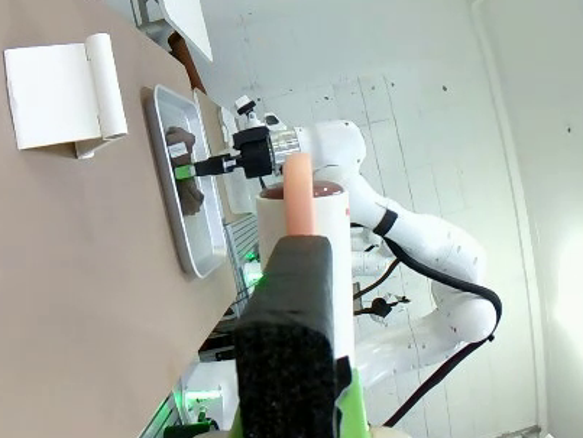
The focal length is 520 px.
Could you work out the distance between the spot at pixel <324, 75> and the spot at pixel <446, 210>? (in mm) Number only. 1379
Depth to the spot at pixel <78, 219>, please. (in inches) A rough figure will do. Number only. 21
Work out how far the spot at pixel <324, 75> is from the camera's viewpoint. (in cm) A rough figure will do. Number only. 394
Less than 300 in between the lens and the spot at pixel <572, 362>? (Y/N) Y
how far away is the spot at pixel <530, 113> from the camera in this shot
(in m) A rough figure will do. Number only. 3.31
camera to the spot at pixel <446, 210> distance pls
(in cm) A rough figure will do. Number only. 390
